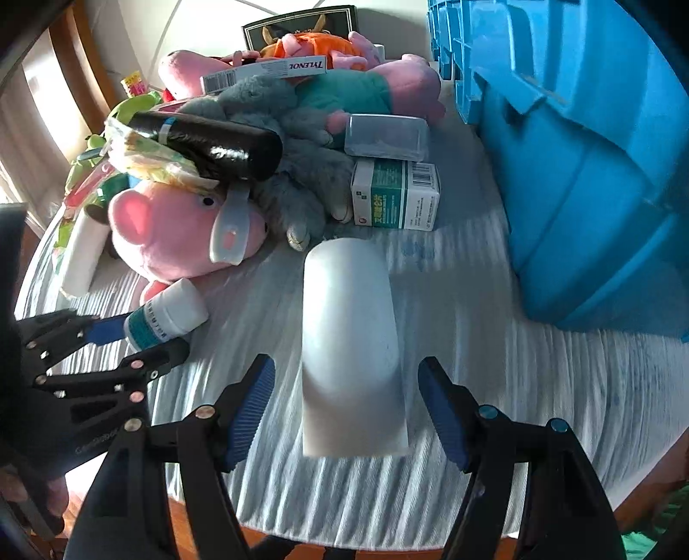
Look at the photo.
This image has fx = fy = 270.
Prompt: At which pixel can you see a black roll, and how far away, in mm?
Response: column 215, row 142, 113 mm

Prompt: Find a white cylinder roll. Give the pixel, then the depth in mm.
Response: column 351, row 340, 102 mm

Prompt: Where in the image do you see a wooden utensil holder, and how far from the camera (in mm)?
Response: No wooden utensil holder in view, so I can't say.

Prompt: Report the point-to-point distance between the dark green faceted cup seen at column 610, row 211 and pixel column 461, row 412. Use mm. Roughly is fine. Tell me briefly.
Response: I can't spot any dark green faceted cup.

